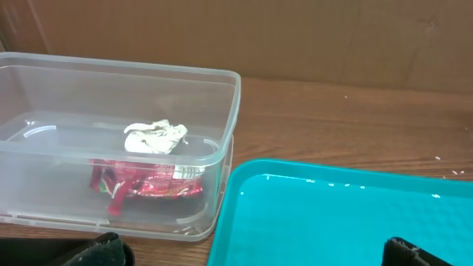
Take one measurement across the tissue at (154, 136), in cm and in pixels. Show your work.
Real size ~ 7.2 cm
Opposite edges: (127, 136), (184, 136)
Apparent size = 184 - 127 = 57 px
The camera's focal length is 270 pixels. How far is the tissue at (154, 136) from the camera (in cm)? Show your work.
Depth = focal length * real size / apparent size = 270 * 7.2 / 57 = 34.1 cm
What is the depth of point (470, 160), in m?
0.414
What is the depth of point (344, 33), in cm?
54.9
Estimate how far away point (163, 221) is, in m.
0.274
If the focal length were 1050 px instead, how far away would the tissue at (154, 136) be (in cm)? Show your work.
Depth = focal length * real size / apparent size = 1050 * 7.2 / 57 = 132.6 cm
